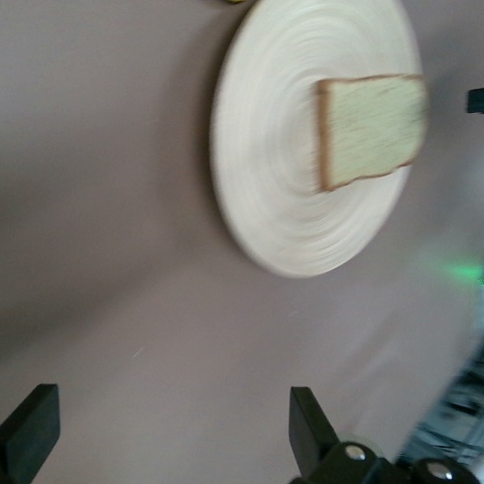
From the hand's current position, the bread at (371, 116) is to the right.
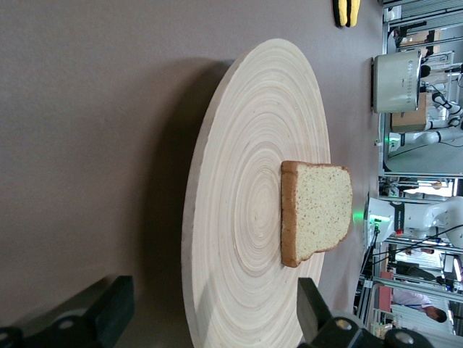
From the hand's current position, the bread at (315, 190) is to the right.
